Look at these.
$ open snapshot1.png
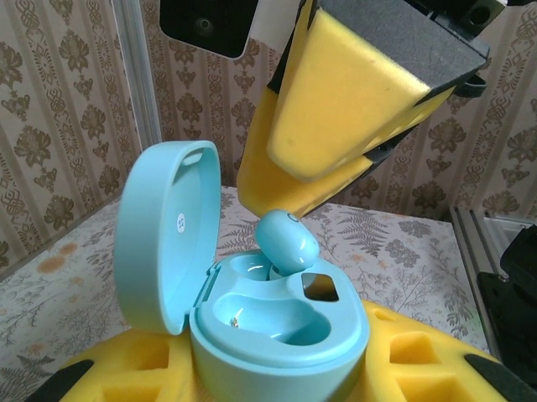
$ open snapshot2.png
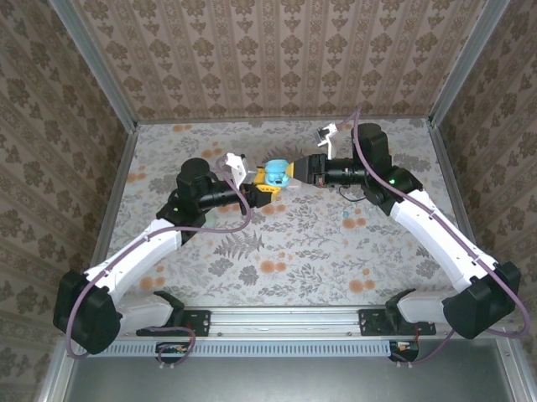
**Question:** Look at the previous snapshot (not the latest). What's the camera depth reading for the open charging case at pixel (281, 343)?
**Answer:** approx. 6.2 cm

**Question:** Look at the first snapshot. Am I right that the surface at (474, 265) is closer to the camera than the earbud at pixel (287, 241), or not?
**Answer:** no

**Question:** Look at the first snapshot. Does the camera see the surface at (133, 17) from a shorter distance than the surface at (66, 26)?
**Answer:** no

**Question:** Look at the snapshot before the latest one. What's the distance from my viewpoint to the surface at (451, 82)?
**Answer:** approx. 8.4 cm

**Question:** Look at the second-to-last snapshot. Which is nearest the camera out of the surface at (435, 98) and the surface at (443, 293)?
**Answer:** the surface at (435, 98)

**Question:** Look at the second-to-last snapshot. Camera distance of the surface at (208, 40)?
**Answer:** approx. 16.1 cm

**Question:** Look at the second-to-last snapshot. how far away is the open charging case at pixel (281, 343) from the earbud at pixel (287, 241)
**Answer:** approx. 3.3 cm

